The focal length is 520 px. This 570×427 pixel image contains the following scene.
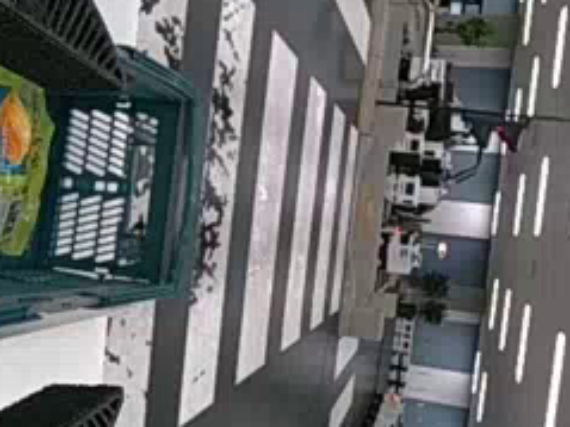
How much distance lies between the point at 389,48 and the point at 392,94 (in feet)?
2.665

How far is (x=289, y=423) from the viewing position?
4625 millimetres

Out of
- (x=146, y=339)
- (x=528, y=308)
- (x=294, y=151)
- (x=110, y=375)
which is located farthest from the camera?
(x=528, y=308)

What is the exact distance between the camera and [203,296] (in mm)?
2690

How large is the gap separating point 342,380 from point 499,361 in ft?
14.384

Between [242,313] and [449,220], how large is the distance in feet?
38.041

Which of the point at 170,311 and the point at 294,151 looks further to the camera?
the point at 294,151

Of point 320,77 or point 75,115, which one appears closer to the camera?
point 75,115

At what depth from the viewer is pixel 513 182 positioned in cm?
1102.2

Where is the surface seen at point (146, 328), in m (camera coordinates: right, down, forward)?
(-0.576, 0.483, 2.186)

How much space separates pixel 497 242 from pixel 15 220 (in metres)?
13.382

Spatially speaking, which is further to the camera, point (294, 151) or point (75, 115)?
point (294, 151)

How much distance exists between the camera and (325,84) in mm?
4626

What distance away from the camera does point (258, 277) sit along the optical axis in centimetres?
345.4

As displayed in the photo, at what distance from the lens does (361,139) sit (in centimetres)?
660.1

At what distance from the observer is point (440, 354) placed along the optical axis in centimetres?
1359.7

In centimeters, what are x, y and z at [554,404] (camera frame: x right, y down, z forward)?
(306.8, 217.4, 558.1)

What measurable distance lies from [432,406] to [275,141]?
481.13 inches

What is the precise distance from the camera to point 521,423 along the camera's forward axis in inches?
285.73

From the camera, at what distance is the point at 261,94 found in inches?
125.31

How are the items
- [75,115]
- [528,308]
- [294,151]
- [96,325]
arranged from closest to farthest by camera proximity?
[75,115] → [96,325] → [294,151] → [528,308]

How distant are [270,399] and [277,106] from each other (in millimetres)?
2238

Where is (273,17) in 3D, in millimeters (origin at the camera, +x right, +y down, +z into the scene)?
(-67, -1192, 3222)
